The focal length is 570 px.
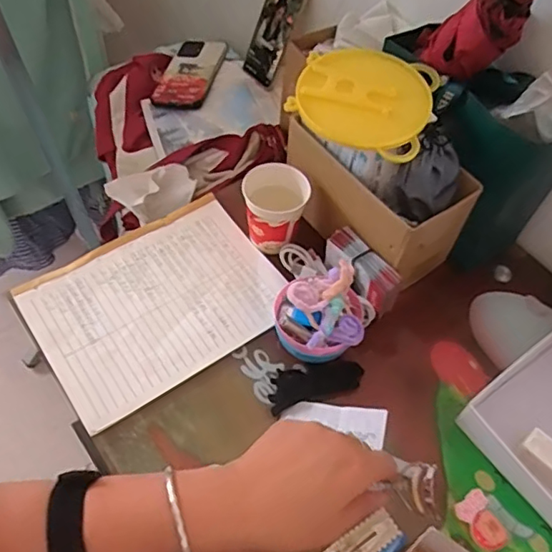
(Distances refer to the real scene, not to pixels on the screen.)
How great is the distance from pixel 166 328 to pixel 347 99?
295 millimetres

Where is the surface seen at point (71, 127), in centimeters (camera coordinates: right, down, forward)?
(-37.9, -27.5, 105.0)

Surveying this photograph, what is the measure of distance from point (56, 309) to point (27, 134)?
560mm

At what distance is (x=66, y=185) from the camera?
115.4 cm

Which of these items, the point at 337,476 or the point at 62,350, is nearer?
the point at 337,476

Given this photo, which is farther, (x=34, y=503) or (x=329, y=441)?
(x=329, y=441)

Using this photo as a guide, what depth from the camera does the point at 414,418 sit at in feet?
1.848

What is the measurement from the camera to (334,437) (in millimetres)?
386

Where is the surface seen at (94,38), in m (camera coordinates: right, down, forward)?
(-0.330, -0.430, 1.030)

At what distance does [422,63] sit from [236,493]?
1.501ft

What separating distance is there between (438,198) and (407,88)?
112mm

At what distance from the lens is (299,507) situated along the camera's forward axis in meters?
0.349

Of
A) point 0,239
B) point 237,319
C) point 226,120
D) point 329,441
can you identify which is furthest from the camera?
point 0,239

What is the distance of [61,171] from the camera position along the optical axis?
3.617 feet

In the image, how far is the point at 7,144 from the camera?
39.83 inches

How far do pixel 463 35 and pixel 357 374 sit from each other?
34.0cm

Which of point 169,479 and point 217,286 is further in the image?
point 217,286

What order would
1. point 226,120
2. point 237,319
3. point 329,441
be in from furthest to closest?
point 226,120, point 237,319, point 329,441

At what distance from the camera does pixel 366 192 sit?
0.588 meters

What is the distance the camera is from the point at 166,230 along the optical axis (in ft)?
2.185

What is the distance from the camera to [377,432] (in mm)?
511

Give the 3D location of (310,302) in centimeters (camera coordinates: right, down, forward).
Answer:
(3.3, 2.6, 54.5)

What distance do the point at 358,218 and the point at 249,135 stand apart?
0.223m
